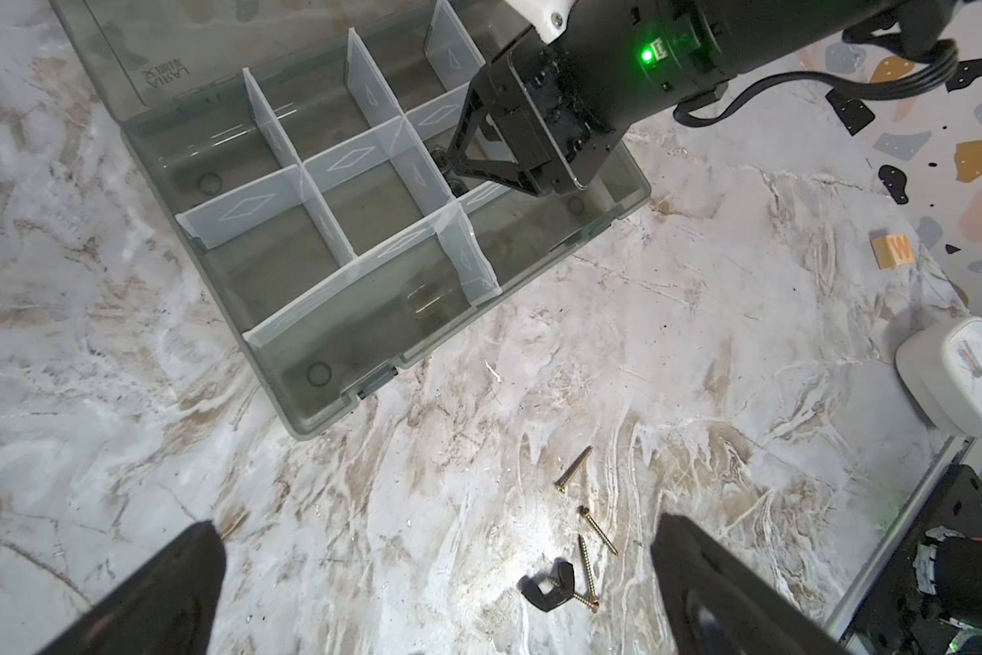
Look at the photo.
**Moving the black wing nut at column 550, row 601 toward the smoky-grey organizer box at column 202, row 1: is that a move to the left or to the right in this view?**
Left.

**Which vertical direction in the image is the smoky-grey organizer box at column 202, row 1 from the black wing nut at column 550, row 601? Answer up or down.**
Up.

